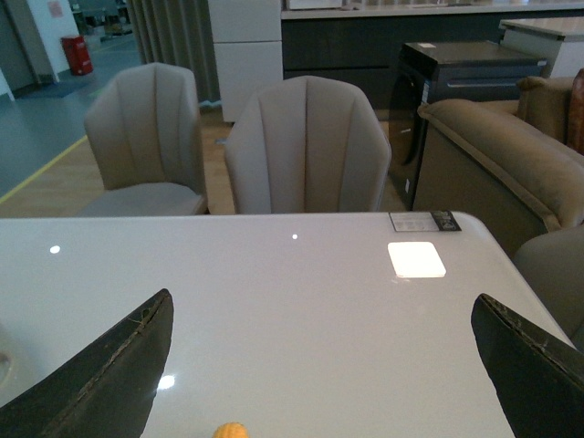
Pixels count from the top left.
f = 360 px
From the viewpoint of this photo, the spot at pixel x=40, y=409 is 2.4 in away.
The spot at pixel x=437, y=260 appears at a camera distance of 27.3 in.
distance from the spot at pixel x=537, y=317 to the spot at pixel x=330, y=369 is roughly 13.6 in
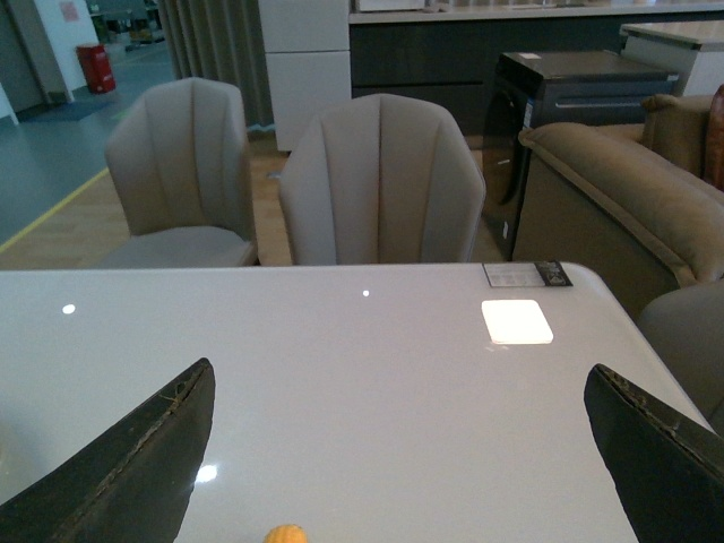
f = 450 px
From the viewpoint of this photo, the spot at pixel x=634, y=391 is 3.5 in away.
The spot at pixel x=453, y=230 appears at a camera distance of 38.3 in.
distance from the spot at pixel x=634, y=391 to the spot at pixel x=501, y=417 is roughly 19.3 in
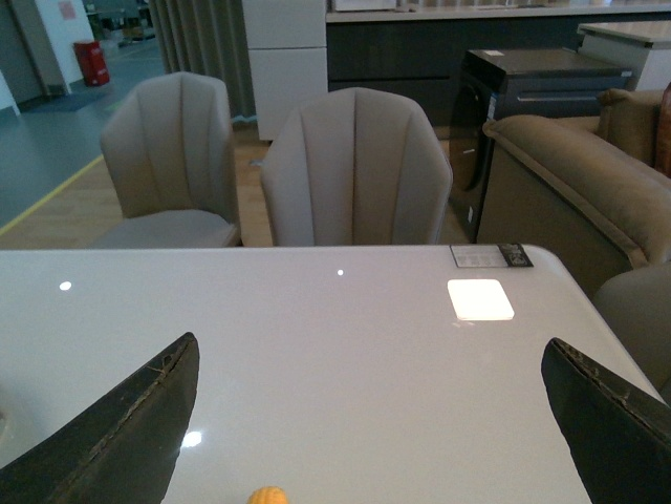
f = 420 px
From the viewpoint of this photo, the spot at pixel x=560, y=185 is 49.9 in away.
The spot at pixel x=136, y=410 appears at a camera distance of 2.9 in.
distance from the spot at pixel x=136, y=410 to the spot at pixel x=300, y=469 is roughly 16.9 in
